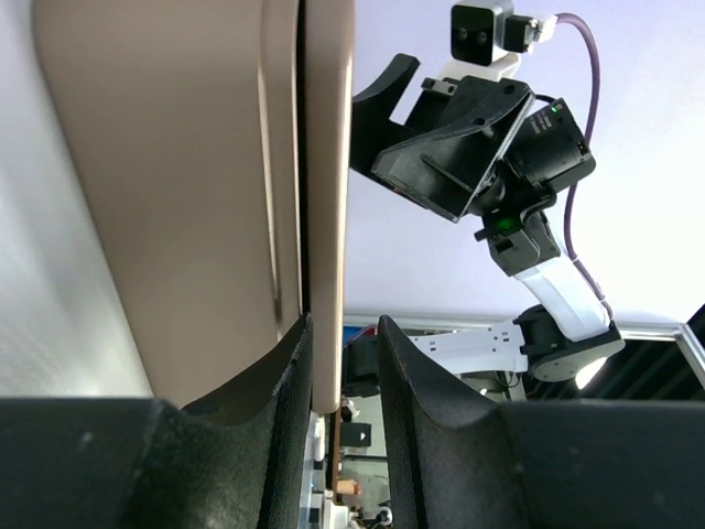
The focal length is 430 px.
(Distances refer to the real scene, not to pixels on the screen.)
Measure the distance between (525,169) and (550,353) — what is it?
31.7 centimetres

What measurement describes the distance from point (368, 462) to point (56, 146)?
374.2 cm

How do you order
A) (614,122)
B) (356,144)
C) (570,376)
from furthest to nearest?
(614,122) > (570,376) > (356,144)

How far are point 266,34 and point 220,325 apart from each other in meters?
0.104

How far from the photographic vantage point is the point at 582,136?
1.134 feet

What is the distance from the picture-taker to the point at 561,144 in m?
0.352

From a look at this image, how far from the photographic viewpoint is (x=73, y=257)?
121 mm

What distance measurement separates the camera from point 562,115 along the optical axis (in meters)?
0.344

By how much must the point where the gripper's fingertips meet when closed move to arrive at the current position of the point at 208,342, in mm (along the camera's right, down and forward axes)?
(-54, 12, 22)

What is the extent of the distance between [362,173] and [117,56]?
268 mm

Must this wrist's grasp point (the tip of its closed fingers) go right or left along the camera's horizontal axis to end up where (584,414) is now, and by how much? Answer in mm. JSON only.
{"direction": "right", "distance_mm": 21}

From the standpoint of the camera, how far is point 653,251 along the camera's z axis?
881 mm

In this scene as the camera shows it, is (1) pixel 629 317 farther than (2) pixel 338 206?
Yes

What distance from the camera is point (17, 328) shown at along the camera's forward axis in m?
0.097

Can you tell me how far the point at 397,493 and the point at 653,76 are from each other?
31.25 inches

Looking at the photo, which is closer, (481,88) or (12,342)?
(12,342)

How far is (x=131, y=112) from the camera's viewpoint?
0.114 m

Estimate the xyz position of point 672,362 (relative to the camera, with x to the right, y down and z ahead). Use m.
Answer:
(1.972, 0.588, 2.643)

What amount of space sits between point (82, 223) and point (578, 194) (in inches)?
33.11

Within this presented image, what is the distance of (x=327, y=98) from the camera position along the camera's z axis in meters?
0.116

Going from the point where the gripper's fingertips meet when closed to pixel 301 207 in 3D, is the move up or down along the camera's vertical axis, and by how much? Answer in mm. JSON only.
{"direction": "up", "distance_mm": 37}

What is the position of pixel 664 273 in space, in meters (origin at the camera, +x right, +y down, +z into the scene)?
(0.669, 0.015, 0.919)

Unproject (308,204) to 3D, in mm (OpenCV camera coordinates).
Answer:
(-14, -20, 136)

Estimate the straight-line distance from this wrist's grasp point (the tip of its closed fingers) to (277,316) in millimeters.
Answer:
29

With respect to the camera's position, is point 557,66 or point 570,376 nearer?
point 570,376

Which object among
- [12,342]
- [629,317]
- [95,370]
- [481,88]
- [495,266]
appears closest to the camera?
[12,342]

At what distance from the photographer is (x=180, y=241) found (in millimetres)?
140
